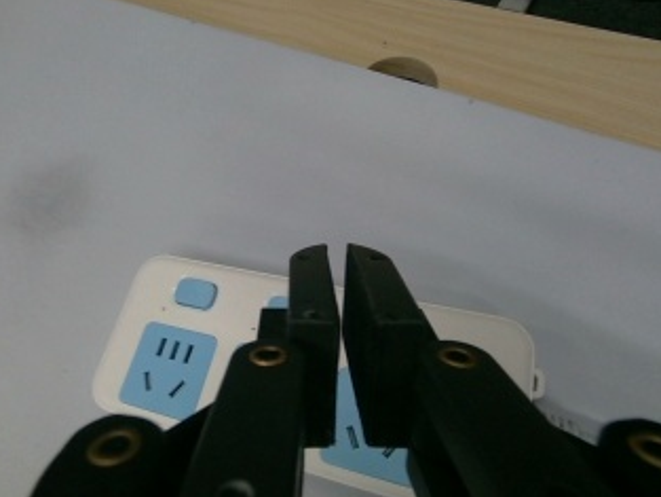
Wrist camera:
### Quick one: pixel 486,20 or pixel 322,140, which is farther out from the camera?
Pixel 486,20

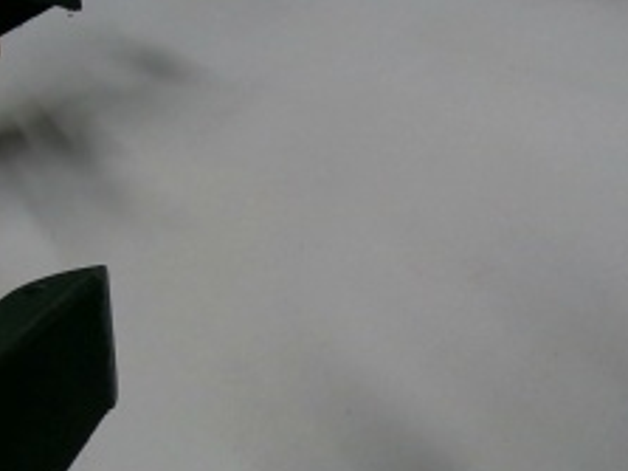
### Quick one: pixel 440,119 or pixel 268,331, which is farther out from the camera?
Pixel 440,119

